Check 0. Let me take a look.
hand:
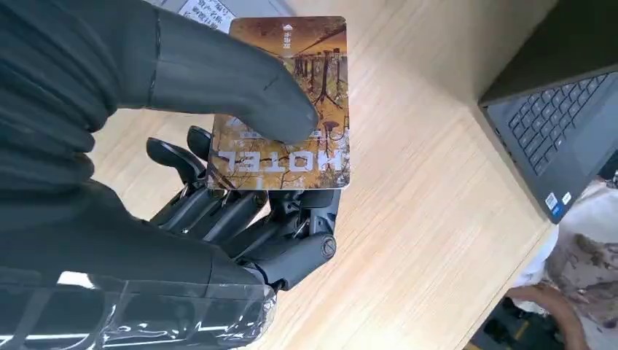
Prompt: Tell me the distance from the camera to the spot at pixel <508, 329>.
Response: The estimated depth of the spot at pixel <508, 329> from the camera is 199.4 cm.

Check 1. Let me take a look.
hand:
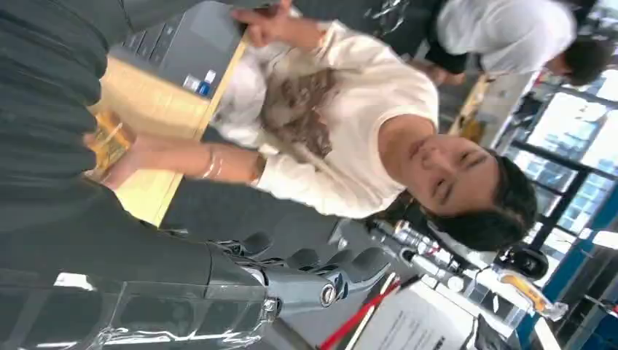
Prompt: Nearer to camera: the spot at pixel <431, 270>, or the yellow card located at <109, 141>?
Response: The nearer to the camera, of the spot at pixel <431, 270> and the yellow card located at <109, 141>, is the yellow card located at <109, 141>.

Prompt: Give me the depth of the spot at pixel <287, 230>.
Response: In this image, the depth of the spot at pixel <287, 230> is roughly 273.9 cm.

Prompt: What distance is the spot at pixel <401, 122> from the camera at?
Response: The estimated depth of the spot at pixel <401, 122> from the camera is 68.6 cm.

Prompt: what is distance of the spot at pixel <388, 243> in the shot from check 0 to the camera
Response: From the look of it, the spot at pixel <388, 243> in the shot from check 0 is 35.5 cm from the camera.

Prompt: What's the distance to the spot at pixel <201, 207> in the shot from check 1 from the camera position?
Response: The depth of the spot at pixel <201, 207> in the shot from check 1 is 178.9 cm.

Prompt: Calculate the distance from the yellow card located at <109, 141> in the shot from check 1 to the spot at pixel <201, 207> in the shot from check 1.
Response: As the crow flies, the yellow card located at <109, 141> in the shot from check 1 to the spot at pixel <201, 207> in the shot from check 1 is 143.3 cm.

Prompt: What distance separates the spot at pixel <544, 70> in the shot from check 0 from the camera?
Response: In camera coordinates, the spot at pixel <544, 70> in the shot from check 0 has a depth of 26.7 cm.

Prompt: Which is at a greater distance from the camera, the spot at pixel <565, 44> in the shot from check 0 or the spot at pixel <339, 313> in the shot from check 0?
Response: Comparing the spot at pixel <339, 313> in the shot from check 0 and the spot at pixel <565, 44> in the shot from check 0, the more distant object is the spot at pixel <339, 313> in the shot from check 0.

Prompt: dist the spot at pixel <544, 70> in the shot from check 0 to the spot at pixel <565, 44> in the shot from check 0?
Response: The real-world distance between the spot at pixel <544, 70> in the shot from check 0 and the spot at pixel <565, 44> in the shot from check 0 is approximately 2.9 cm.

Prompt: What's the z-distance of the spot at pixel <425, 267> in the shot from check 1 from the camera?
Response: The distance from the camera to the spot at pixel <425, 267> in the shot from check 1 comes out to 182.1 cm.

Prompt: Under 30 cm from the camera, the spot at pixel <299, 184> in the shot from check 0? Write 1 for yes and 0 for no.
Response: 1

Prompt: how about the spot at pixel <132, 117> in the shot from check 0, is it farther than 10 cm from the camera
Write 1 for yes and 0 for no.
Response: 1

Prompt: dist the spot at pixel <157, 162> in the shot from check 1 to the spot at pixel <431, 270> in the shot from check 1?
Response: The Euclidean distance from the spot at pixel <157, 162> in the shot from check 1 to the spot at pixel <431, 270> in the shot from check 1 measures 172.7 cm.

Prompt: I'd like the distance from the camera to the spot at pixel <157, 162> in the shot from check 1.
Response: The spot at pixel <157, 162> in the shot from check 1 is at a depth of 46.5 cm.

